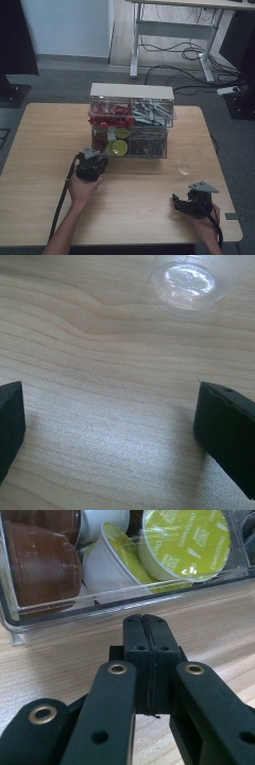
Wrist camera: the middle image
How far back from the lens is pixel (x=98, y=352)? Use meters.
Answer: Around 0.123 meters
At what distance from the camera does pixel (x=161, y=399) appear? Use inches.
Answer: Around 4.5 inches
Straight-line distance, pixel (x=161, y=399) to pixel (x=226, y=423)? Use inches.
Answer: Around 1.6 inches
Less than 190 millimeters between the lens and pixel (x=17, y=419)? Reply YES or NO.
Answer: YES
